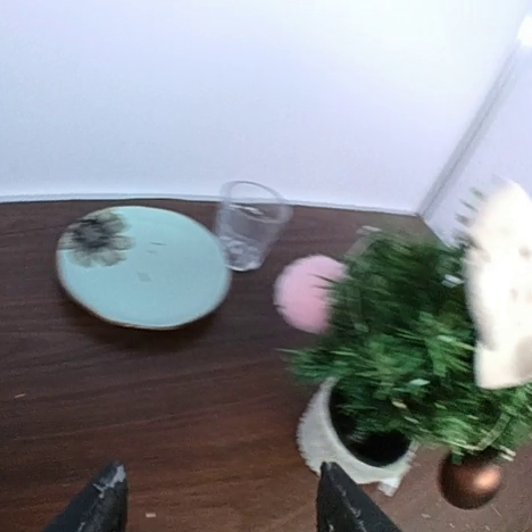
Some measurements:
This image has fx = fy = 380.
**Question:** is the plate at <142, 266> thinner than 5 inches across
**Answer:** nope

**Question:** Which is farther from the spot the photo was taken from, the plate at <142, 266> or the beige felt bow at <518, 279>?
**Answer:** That's the plate.

